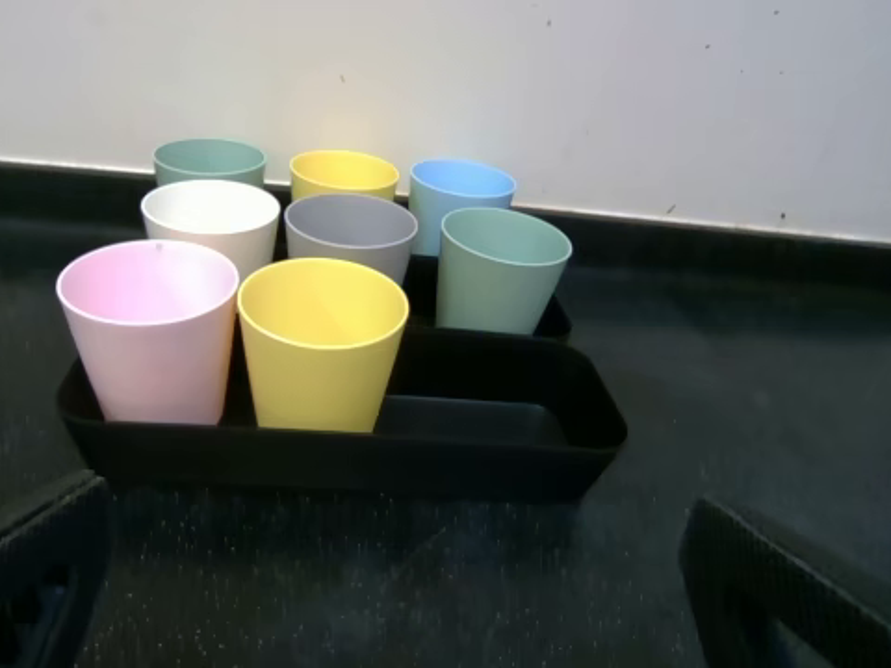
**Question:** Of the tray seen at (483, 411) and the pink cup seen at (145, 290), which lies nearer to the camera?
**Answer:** The pink cup.

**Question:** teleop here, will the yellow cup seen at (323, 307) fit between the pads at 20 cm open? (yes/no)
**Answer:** Yes.

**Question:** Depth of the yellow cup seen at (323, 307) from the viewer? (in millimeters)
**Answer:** 317 mm.

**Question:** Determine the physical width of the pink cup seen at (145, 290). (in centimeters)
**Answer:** 6.9 cm.

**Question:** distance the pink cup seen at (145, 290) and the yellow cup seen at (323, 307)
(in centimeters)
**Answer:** 9.1 cm.

